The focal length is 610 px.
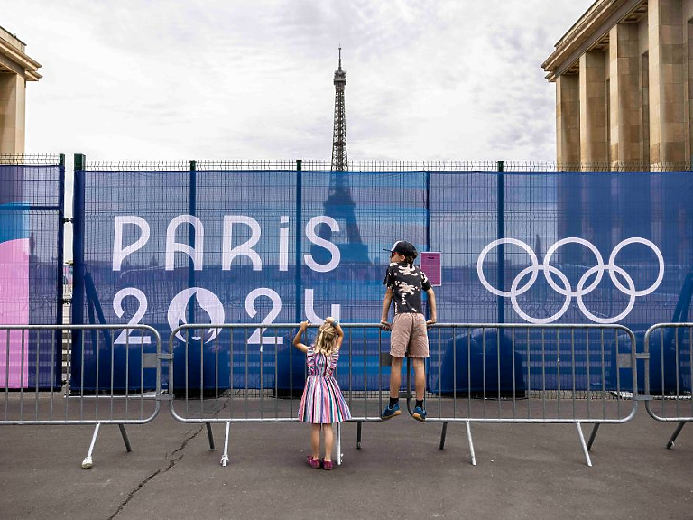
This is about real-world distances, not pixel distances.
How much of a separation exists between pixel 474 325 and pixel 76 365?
5.29 metres

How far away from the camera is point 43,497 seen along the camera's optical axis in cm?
458

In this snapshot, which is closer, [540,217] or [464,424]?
[464,424]

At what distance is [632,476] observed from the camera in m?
5.11

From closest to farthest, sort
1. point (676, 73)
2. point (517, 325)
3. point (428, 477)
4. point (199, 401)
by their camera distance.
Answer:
point (428, 477) < point (517, 325) < point (199, 401) < point (676, 73)

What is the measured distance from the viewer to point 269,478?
16.3 ft

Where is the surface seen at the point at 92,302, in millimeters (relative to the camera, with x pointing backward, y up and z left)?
(-8230, -576, 3418)

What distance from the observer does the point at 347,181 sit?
8.45 metres

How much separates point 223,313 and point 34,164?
334cm

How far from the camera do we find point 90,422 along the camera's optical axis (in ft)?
18.2

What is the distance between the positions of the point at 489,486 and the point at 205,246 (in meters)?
5.05

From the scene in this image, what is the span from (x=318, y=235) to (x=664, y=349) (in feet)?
16.5

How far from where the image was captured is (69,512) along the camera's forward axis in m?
4.27

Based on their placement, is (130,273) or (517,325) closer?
(517,325)

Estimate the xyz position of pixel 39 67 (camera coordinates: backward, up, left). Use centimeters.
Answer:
(-4214, 1328, 2118)

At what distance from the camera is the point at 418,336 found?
597 centimetres

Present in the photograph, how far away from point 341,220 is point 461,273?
1.79m

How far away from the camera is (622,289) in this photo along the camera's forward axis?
8318 millimetres

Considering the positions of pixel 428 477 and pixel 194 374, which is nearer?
pixel 428 477

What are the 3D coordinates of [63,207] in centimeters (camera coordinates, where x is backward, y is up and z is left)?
(-837, 72, 387)

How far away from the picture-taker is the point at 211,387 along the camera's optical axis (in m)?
8.18

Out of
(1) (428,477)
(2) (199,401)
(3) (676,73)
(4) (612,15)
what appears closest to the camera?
(1) (428,477)

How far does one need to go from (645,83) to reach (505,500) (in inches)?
1294
